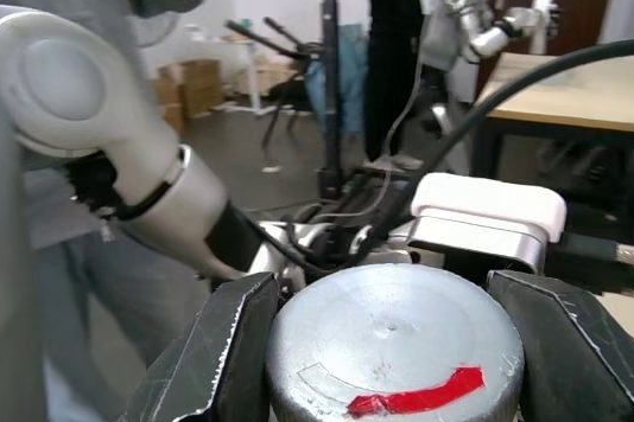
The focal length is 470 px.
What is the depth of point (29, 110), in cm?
22.3
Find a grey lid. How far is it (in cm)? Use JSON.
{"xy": [382, 327], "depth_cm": 8.7}
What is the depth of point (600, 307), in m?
0.075
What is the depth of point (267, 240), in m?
0.335
